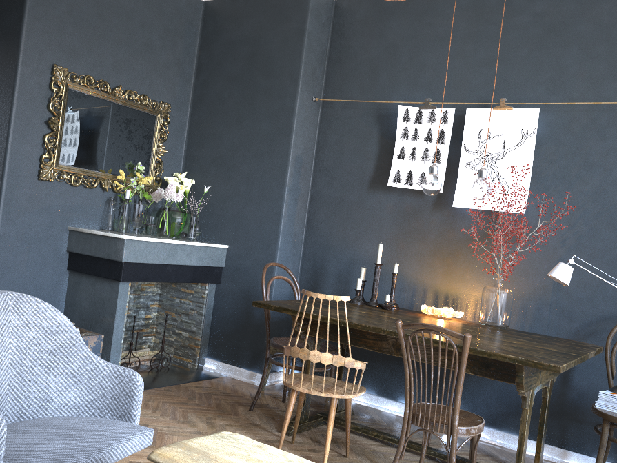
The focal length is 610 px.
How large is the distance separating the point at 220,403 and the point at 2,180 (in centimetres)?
197

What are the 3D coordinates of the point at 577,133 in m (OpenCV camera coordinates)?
(1.60, -0.58, 3.67)

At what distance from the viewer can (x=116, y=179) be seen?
4499 mm

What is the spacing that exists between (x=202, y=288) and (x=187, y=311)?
0.24 meters

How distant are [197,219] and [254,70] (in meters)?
1.23

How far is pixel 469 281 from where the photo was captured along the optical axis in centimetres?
396

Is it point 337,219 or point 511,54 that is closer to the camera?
point 511,54

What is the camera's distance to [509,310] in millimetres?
3539

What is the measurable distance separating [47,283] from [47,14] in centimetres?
178

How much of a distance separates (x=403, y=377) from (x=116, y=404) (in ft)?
8.17

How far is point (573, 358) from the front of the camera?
2724mm

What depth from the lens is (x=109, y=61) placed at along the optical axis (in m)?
4.40

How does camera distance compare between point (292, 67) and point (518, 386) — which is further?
point (292, 67)

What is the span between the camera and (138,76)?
462 cm

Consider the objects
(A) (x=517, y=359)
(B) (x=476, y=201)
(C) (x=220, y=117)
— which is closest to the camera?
(A) (x=517, y=359)

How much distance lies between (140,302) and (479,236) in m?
2.68

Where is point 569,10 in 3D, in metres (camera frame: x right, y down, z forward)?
(1.59, -1.35, 3.76)

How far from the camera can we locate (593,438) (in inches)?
137

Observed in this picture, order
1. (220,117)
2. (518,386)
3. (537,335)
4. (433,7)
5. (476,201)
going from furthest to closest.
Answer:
(220,117) → (433,7) → (476,201) → (537,335) → (518,386)

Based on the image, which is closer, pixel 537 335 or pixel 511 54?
pixel 537 335

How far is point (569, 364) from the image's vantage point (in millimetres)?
2590

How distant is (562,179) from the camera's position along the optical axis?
370 centimetres

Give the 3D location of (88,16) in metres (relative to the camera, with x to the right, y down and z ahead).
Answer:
(-1.52, -1.48, 4.22)
